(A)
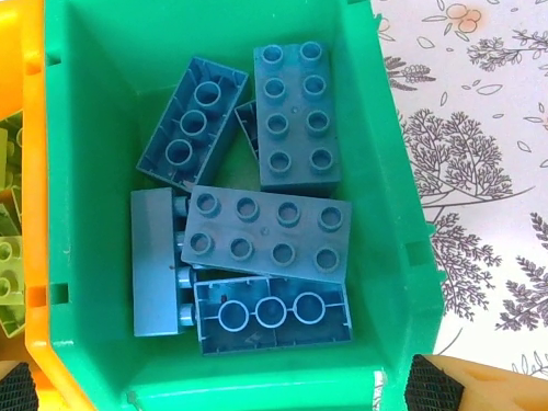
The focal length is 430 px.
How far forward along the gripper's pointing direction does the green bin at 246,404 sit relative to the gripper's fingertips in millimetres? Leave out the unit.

47

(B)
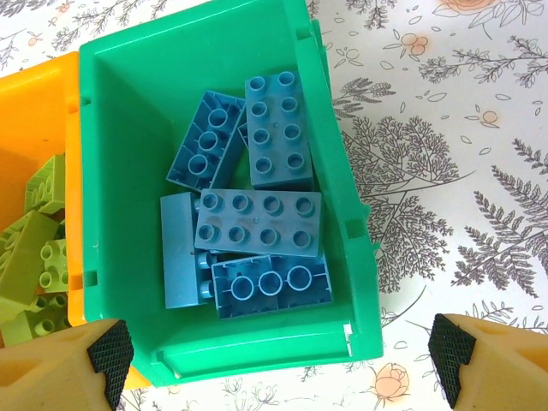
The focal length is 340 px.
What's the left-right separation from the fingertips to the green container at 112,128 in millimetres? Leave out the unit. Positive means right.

-85

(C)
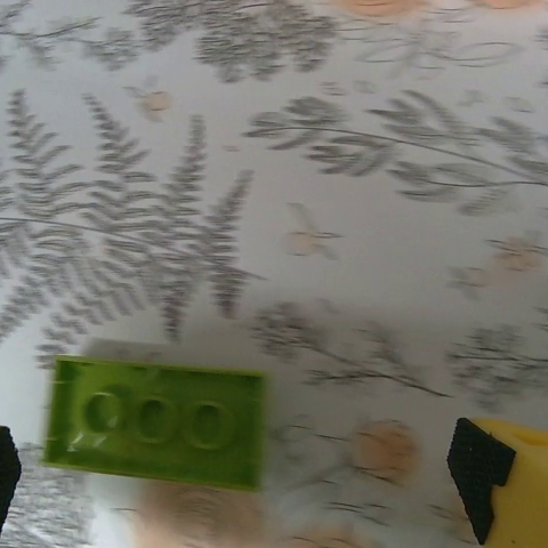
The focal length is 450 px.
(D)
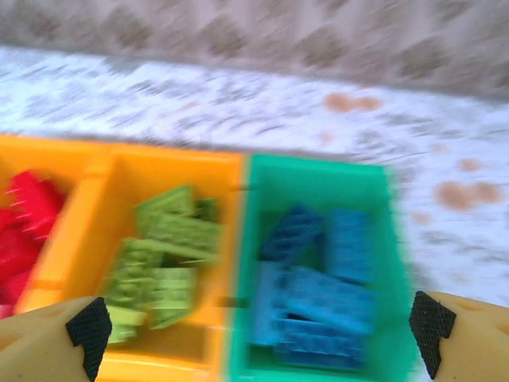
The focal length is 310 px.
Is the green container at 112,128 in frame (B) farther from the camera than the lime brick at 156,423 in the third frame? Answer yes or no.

yes

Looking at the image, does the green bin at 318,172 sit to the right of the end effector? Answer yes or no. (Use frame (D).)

yes

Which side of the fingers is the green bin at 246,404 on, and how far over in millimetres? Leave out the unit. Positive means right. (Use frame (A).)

11

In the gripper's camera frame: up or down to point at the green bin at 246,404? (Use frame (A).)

down

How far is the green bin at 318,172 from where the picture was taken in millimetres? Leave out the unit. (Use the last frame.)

262

